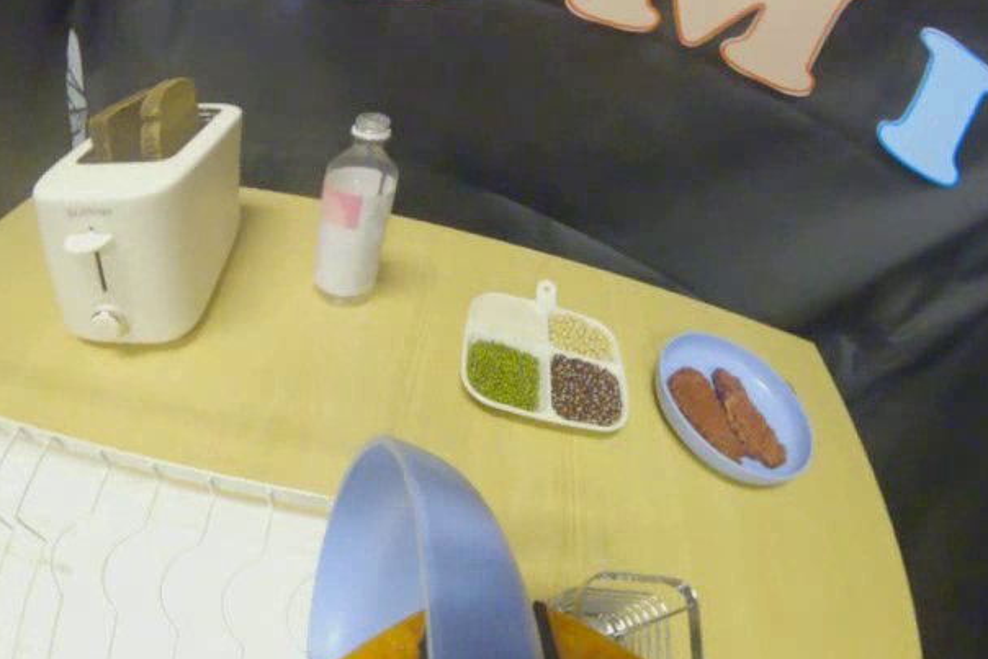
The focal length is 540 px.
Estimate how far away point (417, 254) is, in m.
0.56
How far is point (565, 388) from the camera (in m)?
0.46
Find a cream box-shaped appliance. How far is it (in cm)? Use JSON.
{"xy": [136, 215], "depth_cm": 26.9}
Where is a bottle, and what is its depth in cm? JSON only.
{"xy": [362, 170], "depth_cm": 37.4}
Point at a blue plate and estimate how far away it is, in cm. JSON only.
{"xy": [697, 350], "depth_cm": 56.6}
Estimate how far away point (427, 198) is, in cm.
74.6
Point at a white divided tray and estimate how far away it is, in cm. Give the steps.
Location: (507, 318)
Edge pixels: (465, 335), (622, 366)
Size in pixels = √((622 - 465)² + (366 - 335)²) = 160 px
Real size ≈ 15.4 cm
Depth = focal length × real size / size in pixels = 540 × 15.4 / 160 = 52.0 cm
